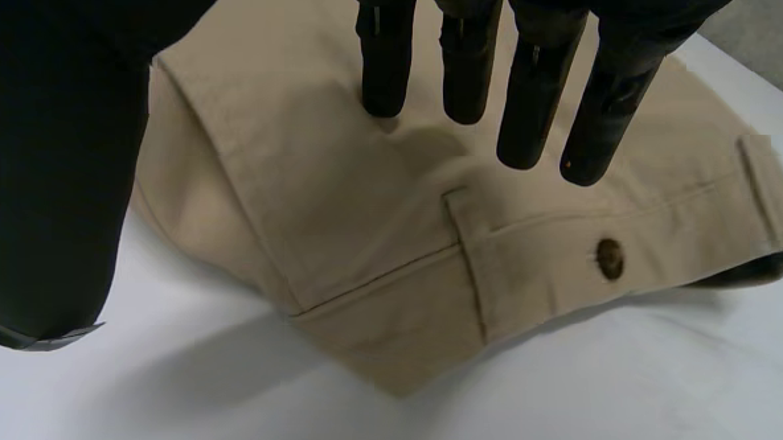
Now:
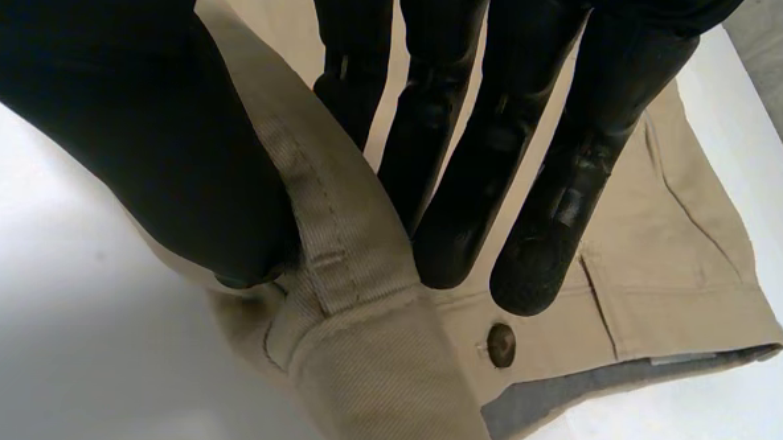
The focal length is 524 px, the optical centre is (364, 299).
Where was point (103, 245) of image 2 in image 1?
out of view
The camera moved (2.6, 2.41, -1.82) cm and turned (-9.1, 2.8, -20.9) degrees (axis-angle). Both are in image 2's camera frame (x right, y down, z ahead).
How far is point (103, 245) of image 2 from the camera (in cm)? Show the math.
Same point in image 1: out of view, so can't triangulate
Estimated depth ≈ 16.1 cm
